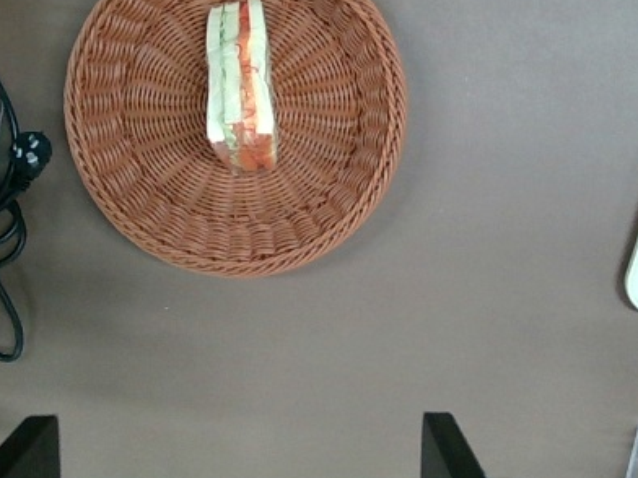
Claim one: the round reddish-brown basket @ (153, 189) is longer than the sandwich. Claim two: the round reddish-brown basket @ (153, 189) is shorter than the sandwich. Which one can be accepted, claim one or claim two?
Claim one
Suppose a drawer is sized exactly for the round reddish-brown basket @ (153, 189). Could the sandwich go in it?
Yes
